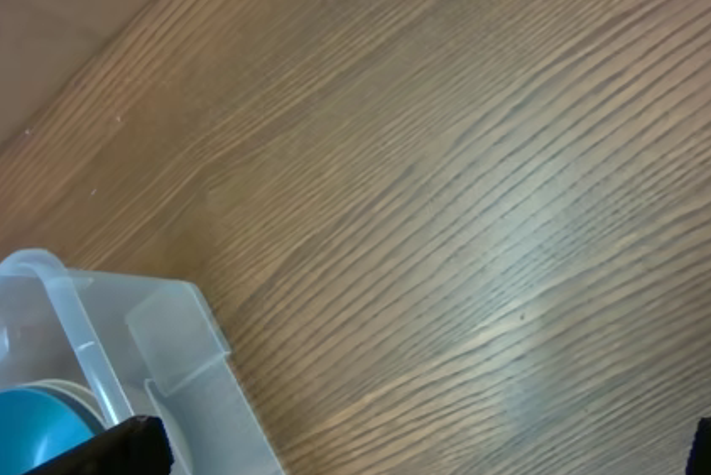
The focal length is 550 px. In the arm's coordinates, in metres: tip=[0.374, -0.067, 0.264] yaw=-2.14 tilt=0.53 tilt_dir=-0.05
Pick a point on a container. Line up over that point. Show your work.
Container: pixel (90, 328)
Spot straight below the gripper: (539, 313)
Gap right in the picture ≈ -0.237 m
Gap up in the picture ≈ -0.007 m
Picture right, in the arm's axes = (cos(yaw), sin(yaw)) = (cos(-2.14), sin(-2.14)) = (-0.539, -0.842)
Picture up, in the arm's axes = (-sin(yaw), cos(yaw)) = (0.842, -0.539)
Move = gap right * picture right + gap up * picture up = -0.237 * (-0.539, -0.842) + (-0.007) * (0.842, -0.539) = (0.122, 0.203) m
Goal = tip + move = (0.374, -0.067) + (0.122, 0.203) = (0.496, 0.136) m
Length of the move = sqrt(0.122^2 + 0.203^2) = 0.237 m
Already lined up (within 0.02 m)? 0.237 >= 0.02, so no
